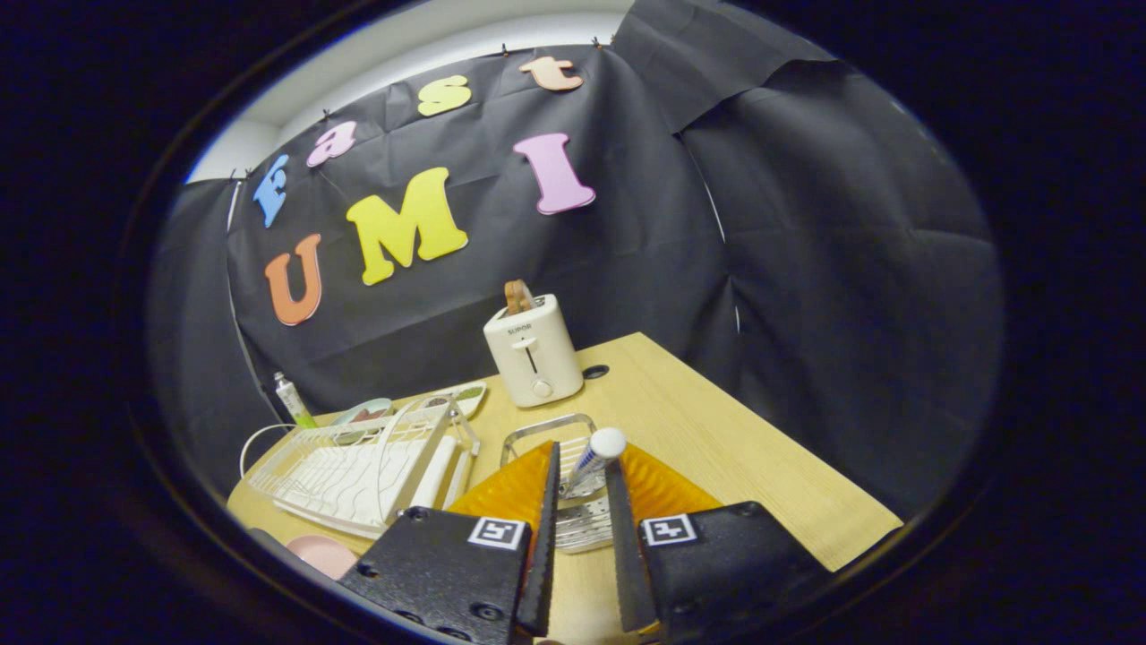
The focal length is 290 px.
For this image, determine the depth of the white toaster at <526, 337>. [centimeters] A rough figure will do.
approximately 41 cm
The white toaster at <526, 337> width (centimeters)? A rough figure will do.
approximately 12 cm
